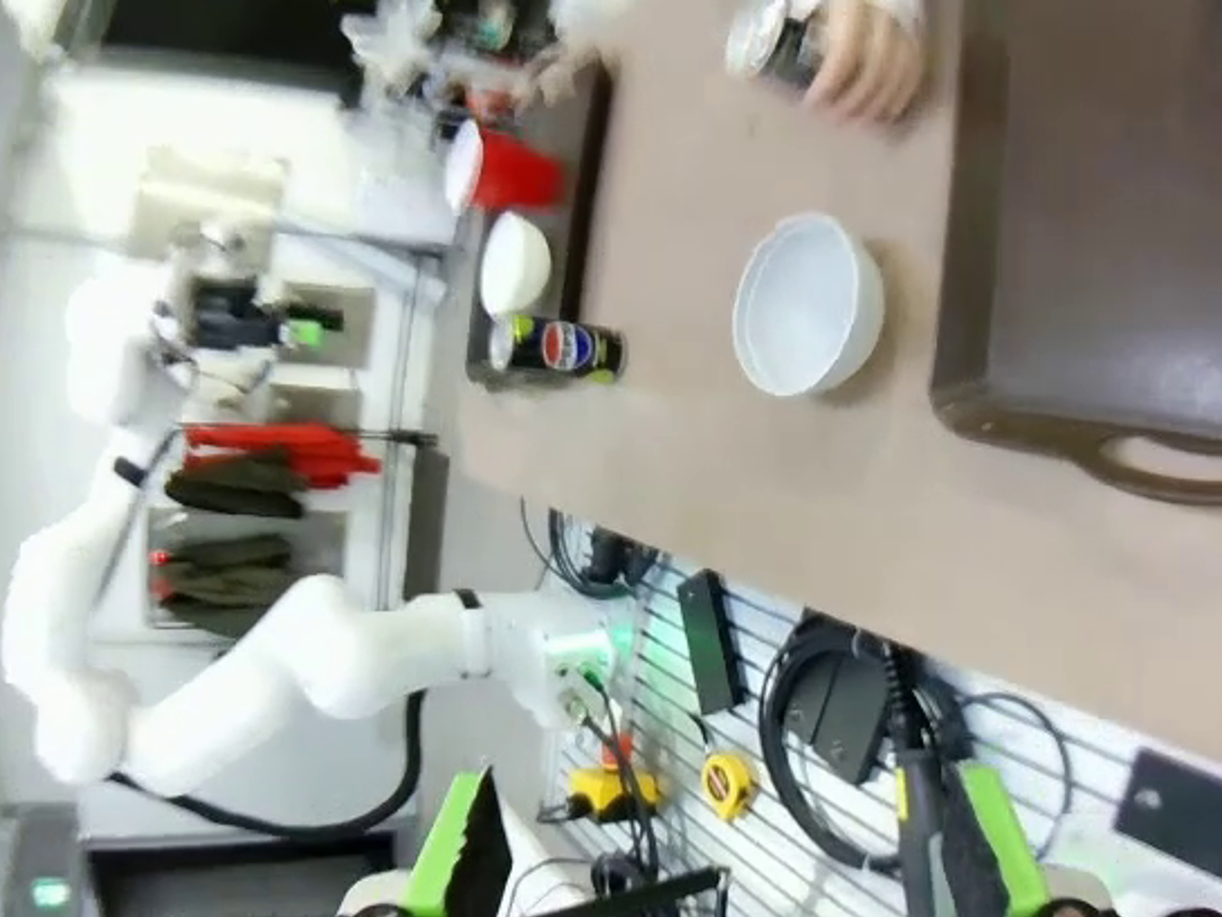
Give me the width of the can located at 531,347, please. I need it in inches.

Close to 2 in.

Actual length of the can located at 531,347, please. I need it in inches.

That's around 5 in.

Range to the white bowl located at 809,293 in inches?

Estimated at 21 in.

